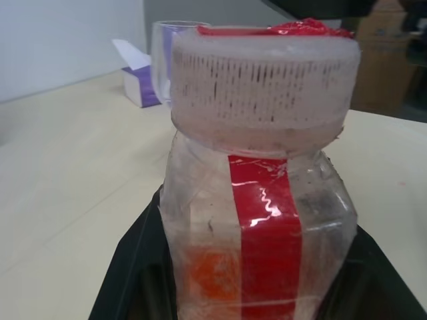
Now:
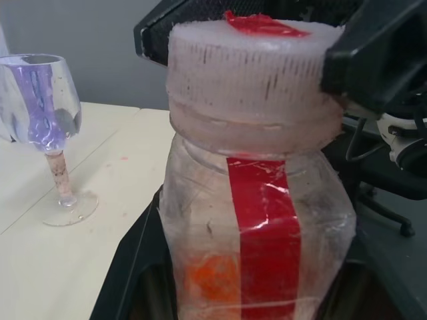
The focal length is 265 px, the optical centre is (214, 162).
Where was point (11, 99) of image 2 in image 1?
[161, 58]
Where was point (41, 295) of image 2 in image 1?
hidden
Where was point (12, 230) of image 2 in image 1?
[138, 180]
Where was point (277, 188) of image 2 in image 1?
moved
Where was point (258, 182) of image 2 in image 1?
moved
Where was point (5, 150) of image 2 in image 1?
[135, 115]
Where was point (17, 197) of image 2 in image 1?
[143, 154]
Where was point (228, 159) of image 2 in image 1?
moved
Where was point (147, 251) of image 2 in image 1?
on the gripper
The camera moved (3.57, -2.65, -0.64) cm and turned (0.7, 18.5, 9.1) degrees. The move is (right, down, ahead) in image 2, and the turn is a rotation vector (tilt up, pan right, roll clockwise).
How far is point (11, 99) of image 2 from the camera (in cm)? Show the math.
In image 1: (161, 58)
Lens distortion: too large to triangulate
Estimated depth ≈ 23.4 cm
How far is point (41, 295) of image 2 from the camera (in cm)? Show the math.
In image 1: hidden, so can't triangulate
Estimated depth ≈ 22.7 cm
